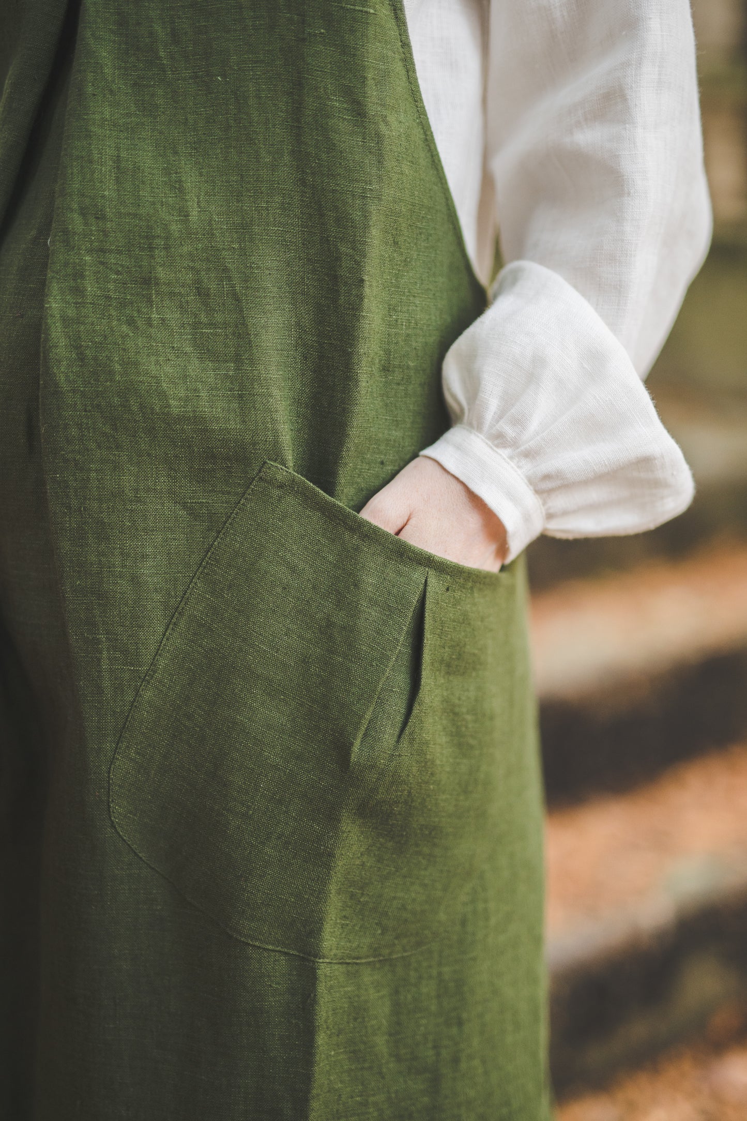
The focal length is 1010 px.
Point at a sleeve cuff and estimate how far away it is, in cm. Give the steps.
Position in the image: (492, 483)
Endpoints: (447, 432), (537, 536)
Size in pixels = √((537 - 447)² + (536 - 432)²) = 138 px
Real size ≈ 6.9 cm
Distance from the camera = focal length · real size / size in pixels = 1010 · 6.9 / 138 = 50.5 cm
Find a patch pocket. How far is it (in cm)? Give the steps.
Position in the image: (315, 732)
Endpoints: (305, 954), (328, 497)
Size in pixels = √((328 - 305)² + (954 - 497)²) = 458 px
Real size ≈ 22.2 cm
Distance from the camera = focal length · real size / size in pixels = 1010 · 22.2 / 458 = 49.0 cm
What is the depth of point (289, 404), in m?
0.50
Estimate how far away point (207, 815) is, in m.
0.49
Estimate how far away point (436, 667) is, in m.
0.50
